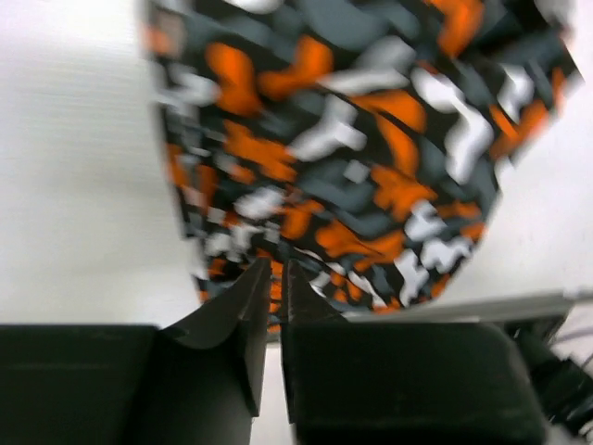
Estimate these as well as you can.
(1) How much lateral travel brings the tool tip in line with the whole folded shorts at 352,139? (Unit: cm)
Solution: right: 4.2 cm
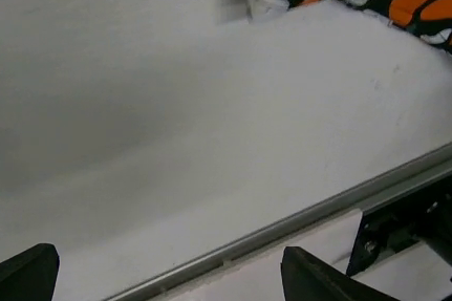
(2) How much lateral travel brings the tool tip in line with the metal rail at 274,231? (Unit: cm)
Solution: right: 8.3 cm
